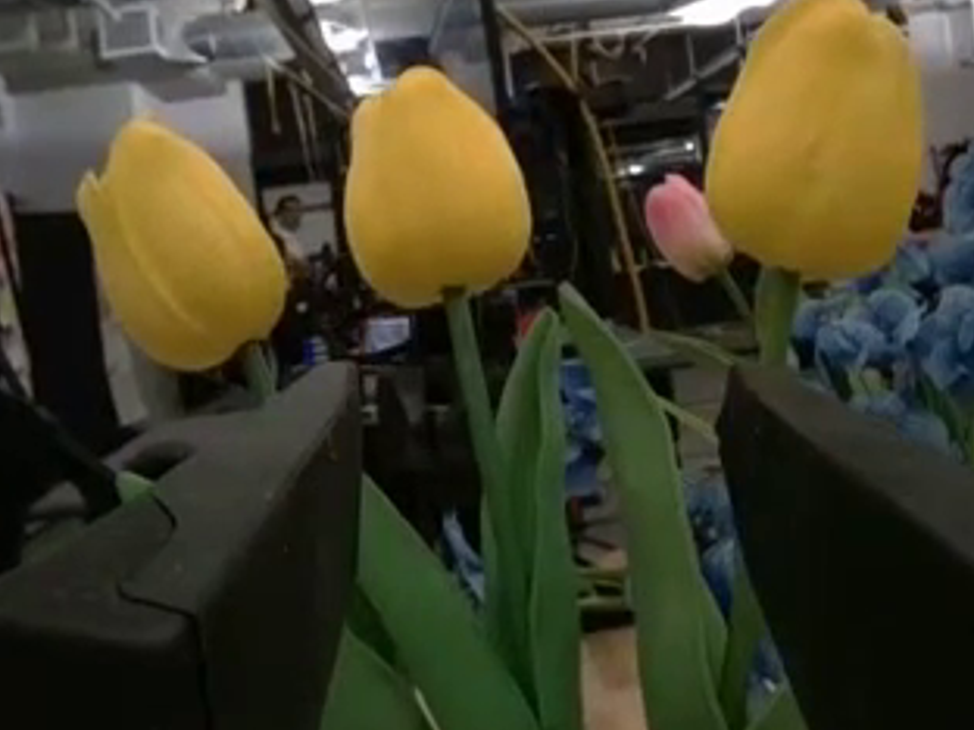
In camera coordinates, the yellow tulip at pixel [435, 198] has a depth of 191 mm.
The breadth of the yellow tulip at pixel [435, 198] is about 35 mm.
